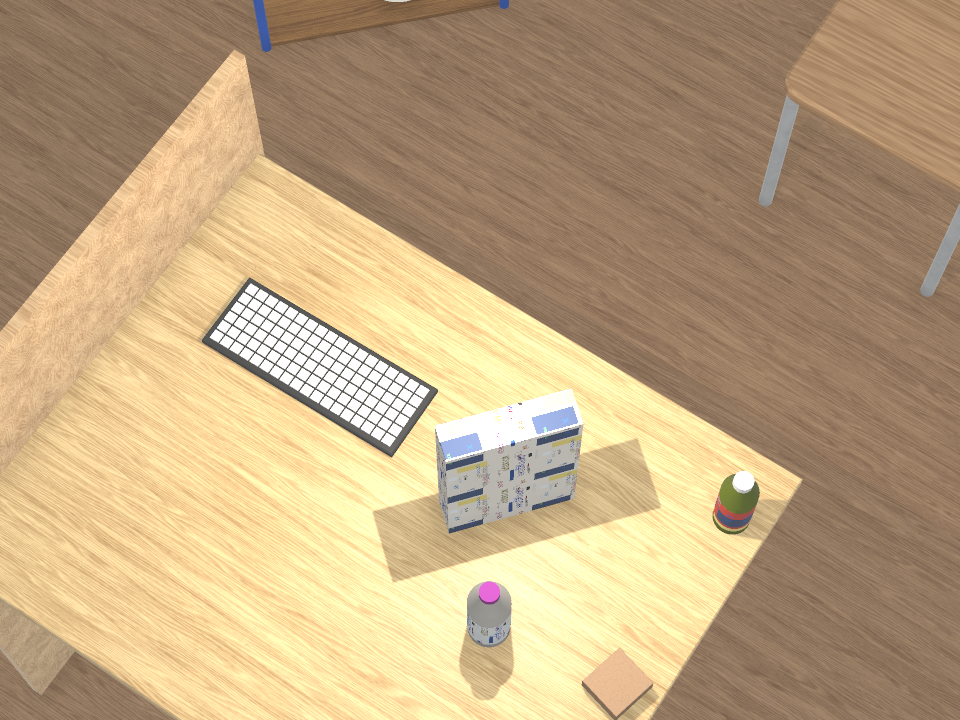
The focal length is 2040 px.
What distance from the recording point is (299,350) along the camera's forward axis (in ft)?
10.494

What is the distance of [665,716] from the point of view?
3825 millimetres

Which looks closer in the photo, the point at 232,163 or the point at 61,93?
the point at 232,163

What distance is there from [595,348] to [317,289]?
3.281 ft

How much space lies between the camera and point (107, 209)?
2.991m

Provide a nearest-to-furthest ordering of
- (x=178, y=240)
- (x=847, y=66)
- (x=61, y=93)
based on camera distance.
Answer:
1. (x=178, y=240)
2. (x=847, y=66)
3. (x=61, y=93)

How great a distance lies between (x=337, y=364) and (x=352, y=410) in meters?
0.080

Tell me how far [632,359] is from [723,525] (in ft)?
3.524

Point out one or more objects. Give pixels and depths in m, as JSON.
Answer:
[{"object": "keyboard", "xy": [320, 367], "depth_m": 3.184}]

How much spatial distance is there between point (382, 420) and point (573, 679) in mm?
495

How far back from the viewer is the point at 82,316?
308.3 cm

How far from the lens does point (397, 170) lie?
168.64 inches

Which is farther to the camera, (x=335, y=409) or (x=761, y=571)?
(x=761, y=571)

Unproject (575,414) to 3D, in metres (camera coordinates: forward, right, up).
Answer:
(2.835, 0.132, -0.076)

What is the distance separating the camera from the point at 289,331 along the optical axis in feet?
10.531

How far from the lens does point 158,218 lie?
313.6 centimetres

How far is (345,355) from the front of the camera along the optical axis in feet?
10.472

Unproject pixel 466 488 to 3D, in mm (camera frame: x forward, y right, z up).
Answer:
(2931, -19, -184)
